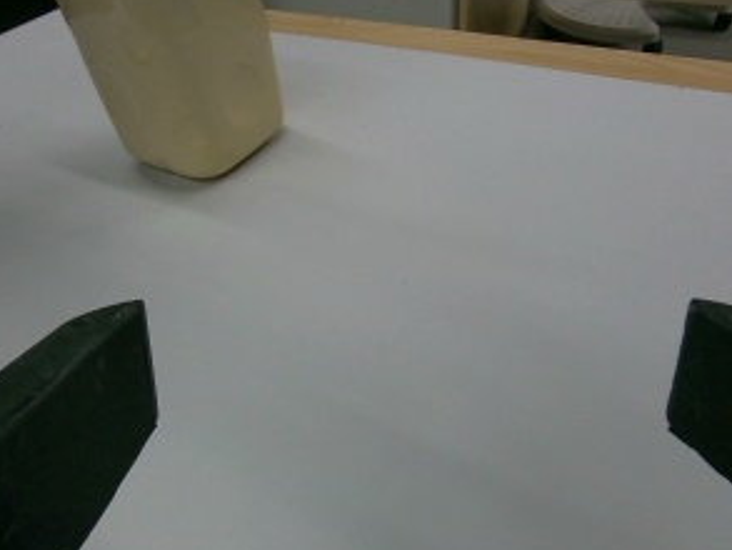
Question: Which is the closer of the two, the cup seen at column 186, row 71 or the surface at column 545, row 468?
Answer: surface at column 545, row 468

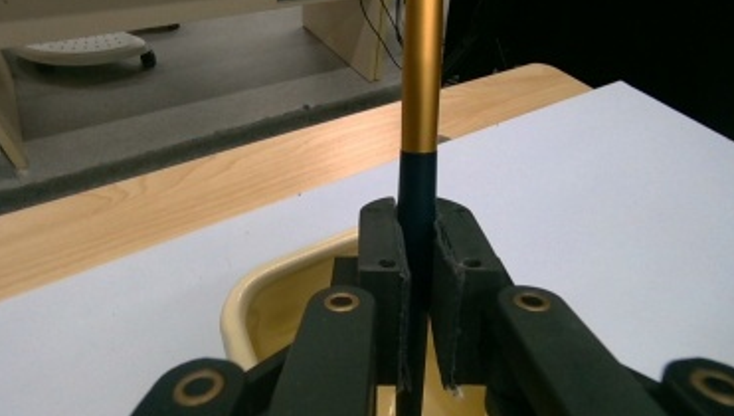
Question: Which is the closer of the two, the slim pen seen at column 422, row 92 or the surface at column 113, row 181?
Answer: slim pen seen at column 422, row 92

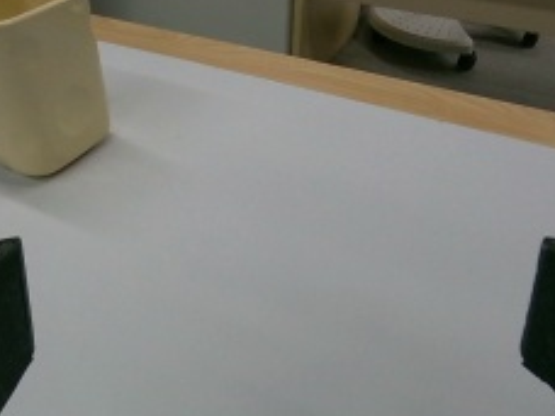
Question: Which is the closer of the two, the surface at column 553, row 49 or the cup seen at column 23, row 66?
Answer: cup seen at column 23, row 66

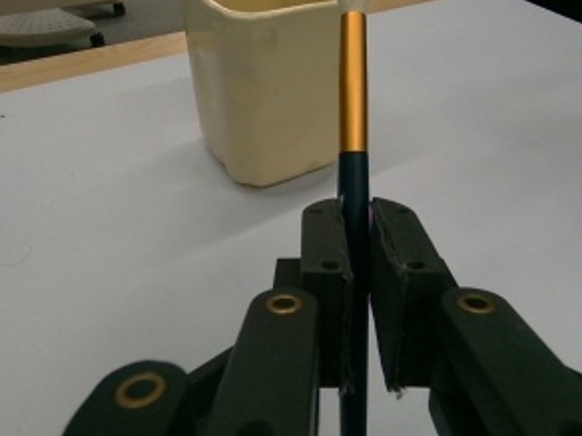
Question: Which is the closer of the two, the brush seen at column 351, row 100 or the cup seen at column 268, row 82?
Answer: brush

